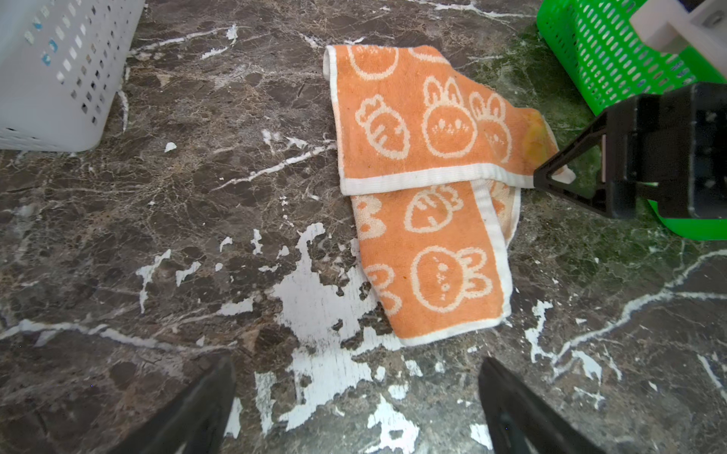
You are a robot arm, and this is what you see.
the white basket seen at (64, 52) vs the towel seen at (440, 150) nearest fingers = The towel.
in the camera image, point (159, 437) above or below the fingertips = Below.
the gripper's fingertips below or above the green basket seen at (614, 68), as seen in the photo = Below.
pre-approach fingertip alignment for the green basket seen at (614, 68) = Right 0.259 metres, up 0.105 metres.
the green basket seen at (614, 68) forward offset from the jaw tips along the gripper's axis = 0.222 metres.
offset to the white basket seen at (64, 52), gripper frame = Left 0.190 metres, up 0.109 metres, forward 0.140 metres.
